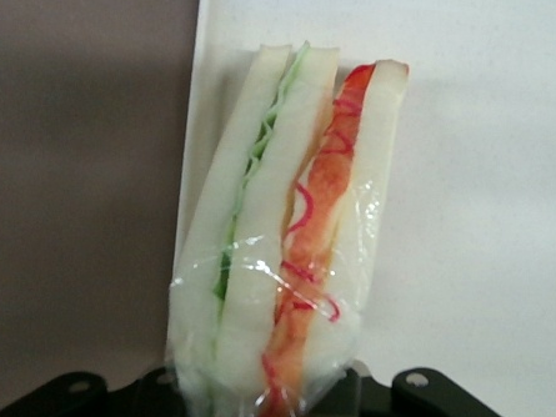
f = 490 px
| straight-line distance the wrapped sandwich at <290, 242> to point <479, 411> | 58mm. |
